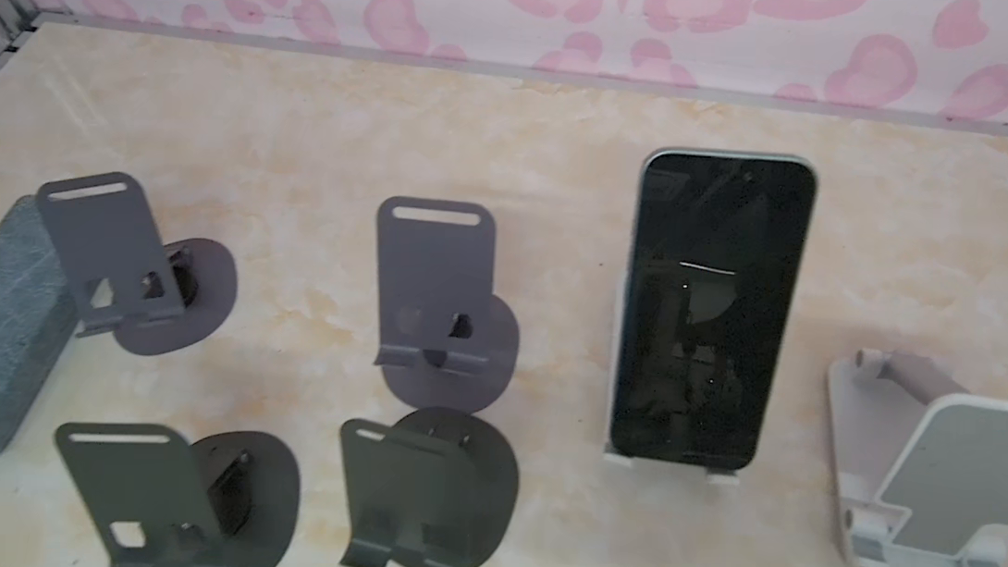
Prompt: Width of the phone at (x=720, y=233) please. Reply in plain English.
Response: Side to side, the width of the phone at (x=720, y=233) is about 7.0 cm.

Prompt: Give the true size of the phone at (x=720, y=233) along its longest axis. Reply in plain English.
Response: A ruler laid along the phone at (x=720, y=233) would read about 14.4 cm.

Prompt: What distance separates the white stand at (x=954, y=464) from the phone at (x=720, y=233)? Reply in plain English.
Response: The straight-line distance between the white stand at (x=954, y=464) and the phone at (x=720, y=233) is 12.9 cm.

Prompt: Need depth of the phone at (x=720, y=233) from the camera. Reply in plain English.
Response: From the lens, the phone at (x=720, y=233) is about 26.4 cm away.

